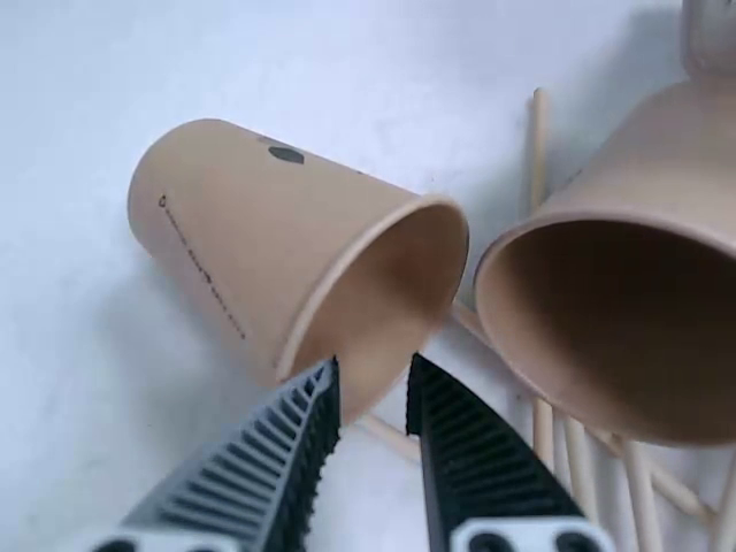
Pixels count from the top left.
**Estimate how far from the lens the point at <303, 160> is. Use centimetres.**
Looks like 13.1 cm.

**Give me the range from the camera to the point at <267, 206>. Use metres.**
It's 0.117 m away.

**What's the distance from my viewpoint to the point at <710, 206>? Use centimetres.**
About 9.1 cm from the camera.

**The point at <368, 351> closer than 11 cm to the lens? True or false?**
false

